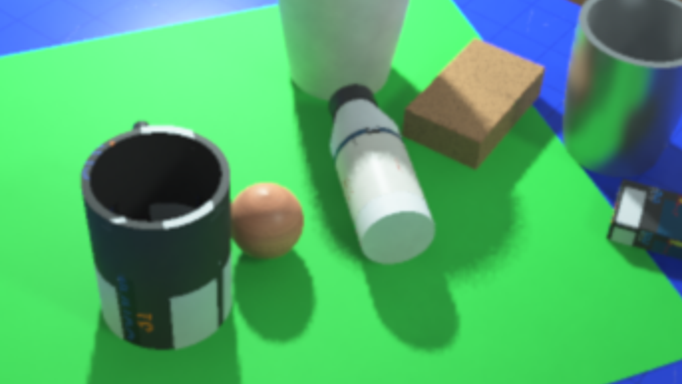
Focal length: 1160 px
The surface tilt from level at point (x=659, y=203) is 0 deg.
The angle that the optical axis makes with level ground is 44 deg.
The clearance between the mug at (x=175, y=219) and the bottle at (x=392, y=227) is 7.3 cm.
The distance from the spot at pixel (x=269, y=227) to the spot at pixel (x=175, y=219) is 9.0 cm.
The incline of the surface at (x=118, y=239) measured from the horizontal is 89 deg.
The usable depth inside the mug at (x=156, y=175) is 8.8 cm.
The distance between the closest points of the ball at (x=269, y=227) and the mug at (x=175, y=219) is 0.9 cm.
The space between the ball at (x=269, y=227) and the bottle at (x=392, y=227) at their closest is 2.8 cm.
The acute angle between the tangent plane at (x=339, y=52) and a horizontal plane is 82 deg.
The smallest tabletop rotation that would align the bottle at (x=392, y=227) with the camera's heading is 15 deg.
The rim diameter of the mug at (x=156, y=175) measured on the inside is 6.4 cm.
